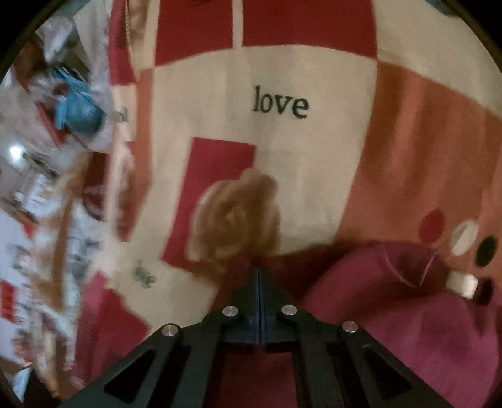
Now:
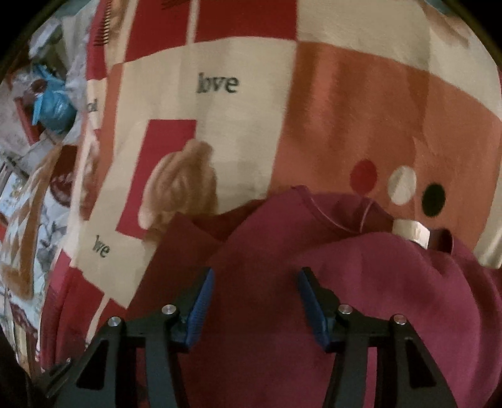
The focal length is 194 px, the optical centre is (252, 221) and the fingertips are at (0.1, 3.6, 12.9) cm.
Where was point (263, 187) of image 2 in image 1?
[331, 230]
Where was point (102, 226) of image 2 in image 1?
[144, 251]
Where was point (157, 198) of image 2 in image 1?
[209, 230]
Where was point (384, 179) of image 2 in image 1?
[450, 231]
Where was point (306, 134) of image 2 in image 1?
[383, 176]
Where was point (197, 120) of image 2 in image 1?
[256, 146]
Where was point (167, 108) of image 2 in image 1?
[214, 126]
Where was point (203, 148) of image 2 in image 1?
[264, 181]
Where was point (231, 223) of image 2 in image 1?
[295, 268]
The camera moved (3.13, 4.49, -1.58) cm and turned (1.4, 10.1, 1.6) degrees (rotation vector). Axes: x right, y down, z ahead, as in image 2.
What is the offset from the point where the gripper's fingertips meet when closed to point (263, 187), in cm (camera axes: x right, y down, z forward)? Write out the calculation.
Same point in image 1: (331, 230)
Lens distortion: small
With the camera's turn undone = (331, 230) rotated by (-1.4, -10.1, -1.6) degrees = (294, 233)
Parallax in y = 233 − 187 = 46 px
Pixels from centre = 233 − 221 = 12 px
Depth = (focal length × move down − pixels from centre × move ahead) ÷ parallax = (194 × 4.49 − 12 × (-1.58)) ÷ 46 = (871.06 − (-18.96)) ÷ 46 = 890.02 ÷ 46 = 19.3 cm
Right of the camera ≈ 1.0 cm
Down from the camera ≈ -3.5 cm
Offset = (right, down, depth) − fingertips = (1.0, -3.5, 19.3) − (0.1, 3.6, 12.9) = (0.9, -7.1, 6.4) cm
Between the fingers? no
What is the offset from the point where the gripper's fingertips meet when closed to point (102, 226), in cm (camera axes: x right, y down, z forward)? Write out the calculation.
Same point in image 1: (144, 251)
Lens distortion: too large to triangulate
Depth ≈ 22.0 cm
Right of the camera ≈ -21.9 cm
Down from the camera ≈ 0.7 cm
Offset = (right, down, depth) − fingertips = (-21.9, 0.7, 22.0) − (0.1, 3.6, 12.9) = (-22.0, -2.9, 9.1) cm
Between the fingers? no
